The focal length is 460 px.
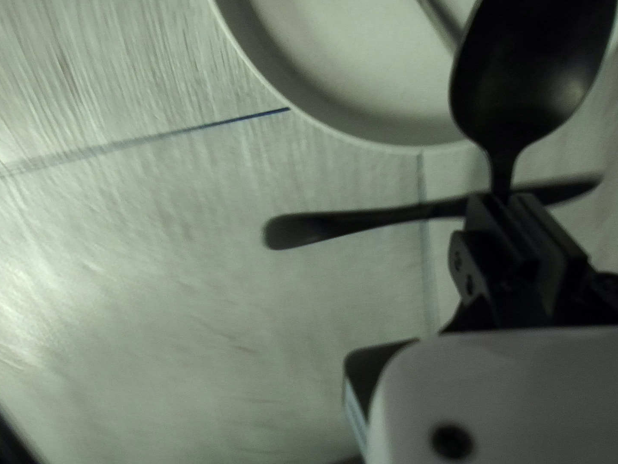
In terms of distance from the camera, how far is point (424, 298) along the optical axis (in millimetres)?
343

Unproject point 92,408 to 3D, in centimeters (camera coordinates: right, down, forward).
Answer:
(-15.4, 12.6, 32.8)

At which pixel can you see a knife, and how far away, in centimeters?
(359, 221), 30.0 centimeters

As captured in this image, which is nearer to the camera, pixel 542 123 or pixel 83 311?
pixel 542 123

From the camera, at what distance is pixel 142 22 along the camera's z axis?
0.224 m

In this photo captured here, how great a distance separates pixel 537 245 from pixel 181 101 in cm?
19.0

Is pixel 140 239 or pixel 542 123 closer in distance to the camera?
pixel 542 123

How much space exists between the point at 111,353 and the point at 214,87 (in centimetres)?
19.0

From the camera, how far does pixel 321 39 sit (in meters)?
0.240

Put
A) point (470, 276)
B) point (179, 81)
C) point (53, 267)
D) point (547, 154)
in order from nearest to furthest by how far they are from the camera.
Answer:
point (470, 276) → point (179, 81) → point (53, 267) → point (547, 154)

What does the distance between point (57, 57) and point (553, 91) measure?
21.8 centimetres

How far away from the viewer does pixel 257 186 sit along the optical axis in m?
0.276

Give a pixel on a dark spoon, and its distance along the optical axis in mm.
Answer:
[525, 71], 128 mm

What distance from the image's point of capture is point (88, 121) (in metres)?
0.240

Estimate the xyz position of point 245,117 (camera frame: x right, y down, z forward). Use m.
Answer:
(-0.035, -0.064, 0.255)

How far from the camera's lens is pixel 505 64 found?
0.417ft

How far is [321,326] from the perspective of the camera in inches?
13.22

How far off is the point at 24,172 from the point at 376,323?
24.7 centimetres

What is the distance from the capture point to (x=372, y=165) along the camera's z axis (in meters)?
0.285
